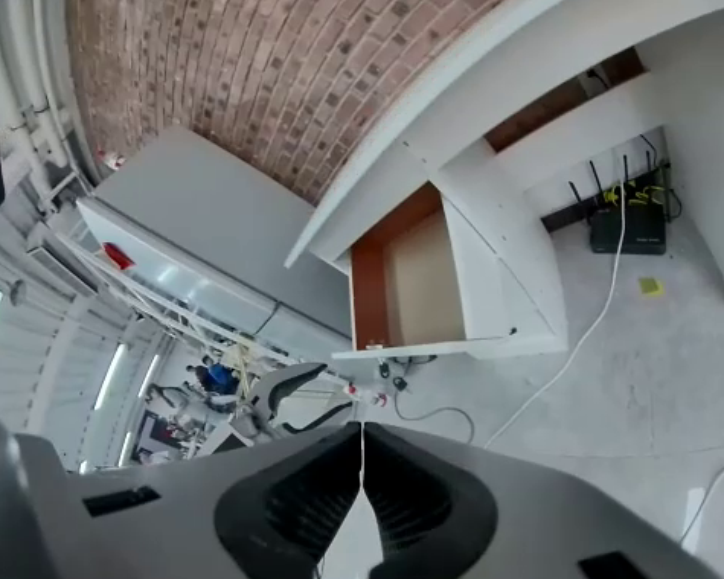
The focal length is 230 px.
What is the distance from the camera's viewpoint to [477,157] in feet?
1.478

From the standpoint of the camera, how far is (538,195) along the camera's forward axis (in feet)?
2.136

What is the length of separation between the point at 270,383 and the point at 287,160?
0.984 m

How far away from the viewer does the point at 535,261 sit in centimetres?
48.6

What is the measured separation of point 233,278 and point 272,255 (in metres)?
0.170

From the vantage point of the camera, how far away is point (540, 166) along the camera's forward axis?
1.745ft

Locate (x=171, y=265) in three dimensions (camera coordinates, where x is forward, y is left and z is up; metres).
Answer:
(0.660, 0.651, 0.093)

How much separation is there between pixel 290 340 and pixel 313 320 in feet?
0.772

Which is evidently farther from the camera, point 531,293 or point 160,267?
point 160,267

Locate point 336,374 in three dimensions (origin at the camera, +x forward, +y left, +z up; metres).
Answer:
(1.408, 0.167, -0.542)

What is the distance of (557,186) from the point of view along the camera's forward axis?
601mm

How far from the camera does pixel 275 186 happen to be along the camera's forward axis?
0.949 m

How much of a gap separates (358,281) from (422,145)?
0.336m

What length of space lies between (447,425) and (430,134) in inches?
33.91

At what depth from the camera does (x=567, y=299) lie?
1.952 ft

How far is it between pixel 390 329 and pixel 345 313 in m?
0.413

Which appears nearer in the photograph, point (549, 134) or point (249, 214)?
point (549, 134)

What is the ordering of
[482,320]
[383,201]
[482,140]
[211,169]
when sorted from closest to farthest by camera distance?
[482,320], [383,201], [482,140], [211,169]

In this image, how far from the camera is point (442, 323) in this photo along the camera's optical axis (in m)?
0.438

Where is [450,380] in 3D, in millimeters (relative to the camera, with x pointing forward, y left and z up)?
(829, -349, -353)

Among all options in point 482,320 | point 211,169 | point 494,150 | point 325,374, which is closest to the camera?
point 482,320

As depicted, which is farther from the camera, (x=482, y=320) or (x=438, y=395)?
(x=438, y=395)

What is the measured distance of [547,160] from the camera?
50.8cm
